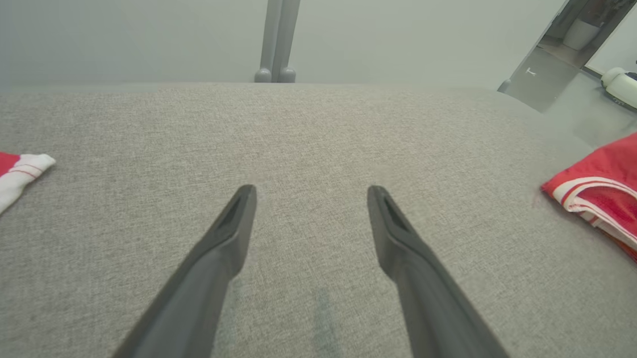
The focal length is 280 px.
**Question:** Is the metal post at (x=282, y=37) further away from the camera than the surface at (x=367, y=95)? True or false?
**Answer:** True

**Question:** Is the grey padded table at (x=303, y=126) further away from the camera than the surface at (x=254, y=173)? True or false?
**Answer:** True

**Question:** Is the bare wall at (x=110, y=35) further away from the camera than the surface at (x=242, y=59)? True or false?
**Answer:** False

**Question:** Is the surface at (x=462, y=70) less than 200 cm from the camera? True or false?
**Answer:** True

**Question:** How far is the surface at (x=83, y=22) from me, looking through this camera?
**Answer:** 41.9 cm

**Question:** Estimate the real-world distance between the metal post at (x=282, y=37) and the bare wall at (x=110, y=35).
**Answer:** 32.8 cm

